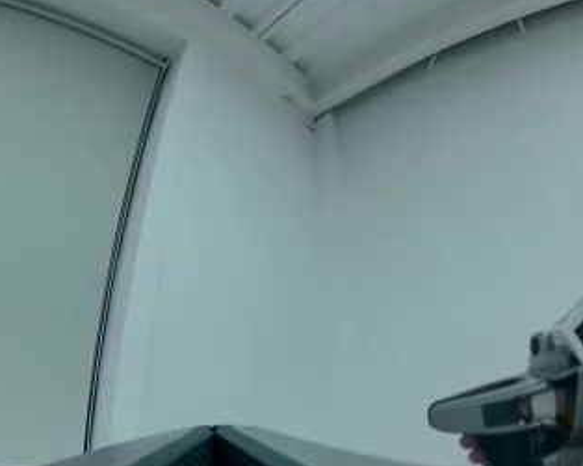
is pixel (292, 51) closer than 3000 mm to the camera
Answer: yes
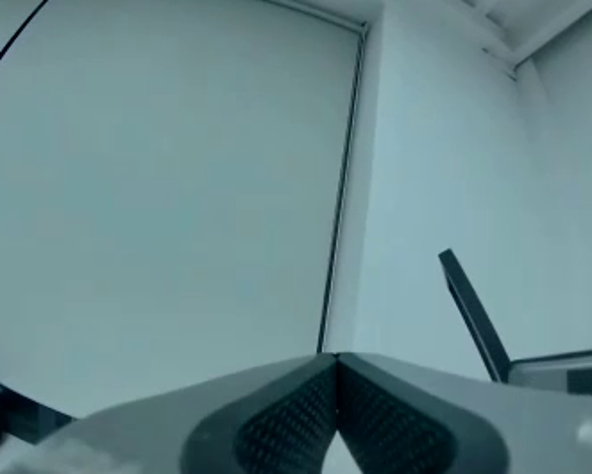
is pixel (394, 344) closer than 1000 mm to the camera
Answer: yes
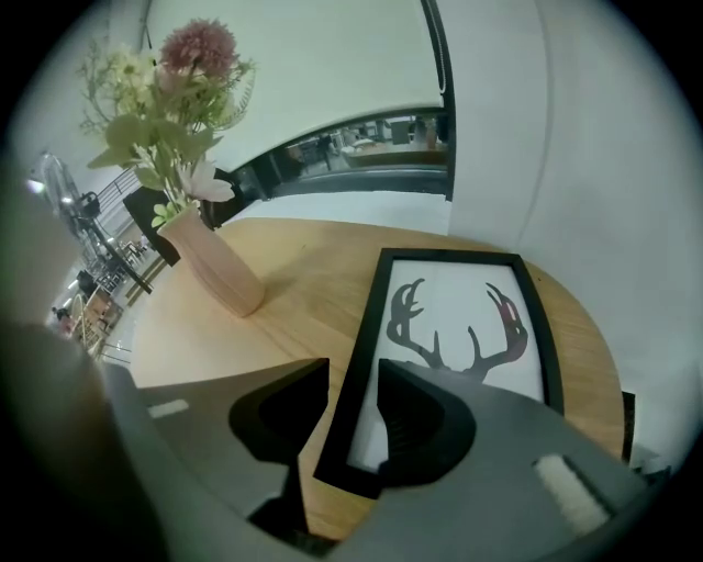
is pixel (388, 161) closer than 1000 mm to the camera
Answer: yes
